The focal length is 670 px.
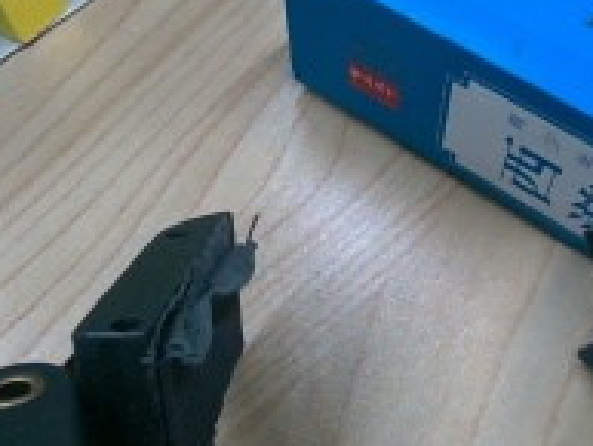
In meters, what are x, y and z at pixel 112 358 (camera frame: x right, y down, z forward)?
(-0.018, 0.013, 0.066)

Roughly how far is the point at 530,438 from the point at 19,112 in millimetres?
115

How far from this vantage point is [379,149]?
0.413 feet

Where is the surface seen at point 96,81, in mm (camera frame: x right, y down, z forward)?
(-40, -28, 144)

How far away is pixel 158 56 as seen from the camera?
146mm

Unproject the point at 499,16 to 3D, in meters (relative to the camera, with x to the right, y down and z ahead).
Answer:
(0.030, -0.030, 0.099)

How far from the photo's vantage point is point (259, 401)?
0.103m

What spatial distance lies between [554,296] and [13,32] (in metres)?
0.120

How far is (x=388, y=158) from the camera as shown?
0.408ft

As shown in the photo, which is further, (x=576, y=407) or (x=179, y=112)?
(x=179, y=112)

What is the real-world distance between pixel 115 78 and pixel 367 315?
7.4 centimetres

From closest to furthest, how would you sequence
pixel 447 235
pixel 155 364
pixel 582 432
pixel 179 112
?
1. pixel 155 364
2. pixel 582 432
3. pixel 447 235
4. pixel 179 112

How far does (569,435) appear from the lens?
0.305 feet

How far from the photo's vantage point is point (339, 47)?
0.386ft

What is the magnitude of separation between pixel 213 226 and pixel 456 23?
0.046 metres

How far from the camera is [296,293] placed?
0.368 feet

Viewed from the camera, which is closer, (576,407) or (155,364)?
(155,364)

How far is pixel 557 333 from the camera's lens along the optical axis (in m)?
0.102

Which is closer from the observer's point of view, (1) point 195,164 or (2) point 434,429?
(2) point 434,429

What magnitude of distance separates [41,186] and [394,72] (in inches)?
2.71

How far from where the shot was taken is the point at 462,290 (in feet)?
0.354

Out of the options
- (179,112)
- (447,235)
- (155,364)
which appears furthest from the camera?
(179,112)

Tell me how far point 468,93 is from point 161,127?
0.062 meters
